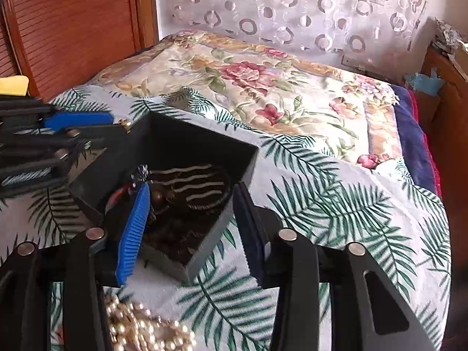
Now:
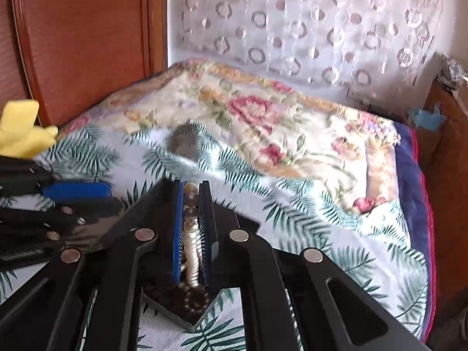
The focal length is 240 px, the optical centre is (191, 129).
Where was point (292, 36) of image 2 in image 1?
[282, 5]
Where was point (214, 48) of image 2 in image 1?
[205, 22]
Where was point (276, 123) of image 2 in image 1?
[271, 86]
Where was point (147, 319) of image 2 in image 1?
[136, 273]
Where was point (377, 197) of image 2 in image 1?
[381, 155]
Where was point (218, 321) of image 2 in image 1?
[219, 271]
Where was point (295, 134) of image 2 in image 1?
[291, 95]
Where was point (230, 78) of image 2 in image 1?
[222, 46]
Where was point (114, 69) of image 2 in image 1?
[104, 45]
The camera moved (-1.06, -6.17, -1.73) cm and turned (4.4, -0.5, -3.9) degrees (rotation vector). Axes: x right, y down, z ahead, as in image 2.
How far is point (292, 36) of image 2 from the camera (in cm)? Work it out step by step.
Same point in image 1: (282, 5)
Lens distortion: too large to triangulate
Depth ≈ 172.8 cm
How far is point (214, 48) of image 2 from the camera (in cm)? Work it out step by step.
Same point in image 1: (205, 22)
Lens distortion: too large to triangulate
Depth ≈ 214.0 cm
